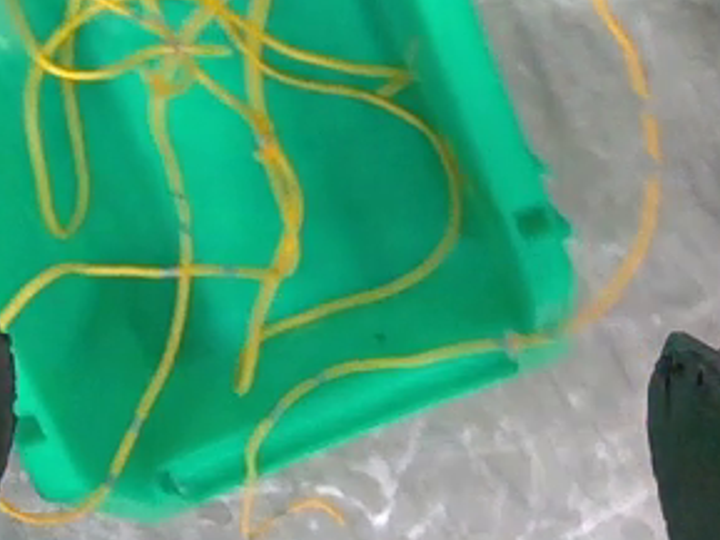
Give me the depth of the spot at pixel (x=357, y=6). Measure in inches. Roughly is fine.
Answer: Around 11in.
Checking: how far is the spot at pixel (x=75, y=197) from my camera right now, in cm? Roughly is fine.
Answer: Looks like 27cm.
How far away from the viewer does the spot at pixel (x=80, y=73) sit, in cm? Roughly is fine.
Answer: The spot at pixel (x=80, y=73) sits about 25cm away.
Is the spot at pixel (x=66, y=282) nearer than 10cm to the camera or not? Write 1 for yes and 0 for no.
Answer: 0
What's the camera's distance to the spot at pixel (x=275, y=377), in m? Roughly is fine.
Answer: 0.28m or so.
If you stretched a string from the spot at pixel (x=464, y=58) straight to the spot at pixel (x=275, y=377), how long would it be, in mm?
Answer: Looks like 109mm.
